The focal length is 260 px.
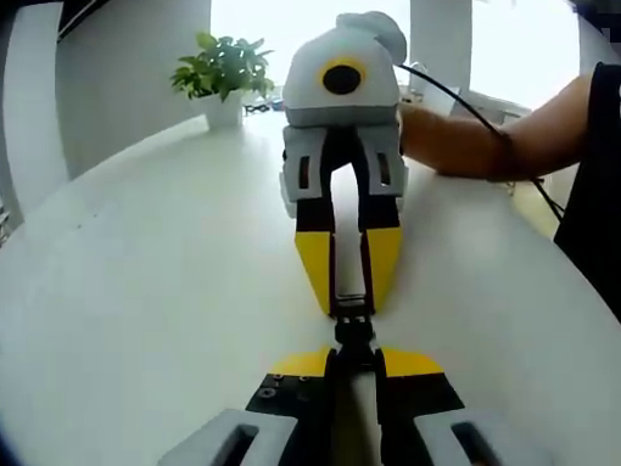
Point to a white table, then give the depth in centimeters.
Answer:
[132, 290], 18.5 centimeters

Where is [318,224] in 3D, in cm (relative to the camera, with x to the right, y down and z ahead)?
(0.5, -0.6, 16.9)

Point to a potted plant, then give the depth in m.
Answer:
(224, 72), 0.676 m

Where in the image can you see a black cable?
(463,104)

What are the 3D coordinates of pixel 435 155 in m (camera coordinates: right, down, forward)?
(0.161, -0.103, 0.298)

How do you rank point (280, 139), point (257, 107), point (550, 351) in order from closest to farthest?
1. point (550, 351)
2. point (280, 139)
3. point (257, 107)

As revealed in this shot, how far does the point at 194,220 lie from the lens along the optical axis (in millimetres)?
274

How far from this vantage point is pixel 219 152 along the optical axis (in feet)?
1.70

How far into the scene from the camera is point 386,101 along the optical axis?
0.500 ft

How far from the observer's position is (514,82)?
162.7cm

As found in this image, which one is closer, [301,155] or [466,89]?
[301,155]

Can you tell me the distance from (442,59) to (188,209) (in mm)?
2381

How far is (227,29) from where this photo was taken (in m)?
1.69

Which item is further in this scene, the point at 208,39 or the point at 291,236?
the point at 208,39

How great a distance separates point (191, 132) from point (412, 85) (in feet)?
5.96

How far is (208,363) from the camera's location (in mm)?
132

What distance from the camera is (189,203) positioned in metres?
0.31

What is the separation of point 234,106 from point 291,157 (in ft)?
2.42

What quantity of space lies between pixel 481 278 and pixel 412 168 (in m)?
0.24

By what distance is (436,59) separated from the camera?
65.52 inches
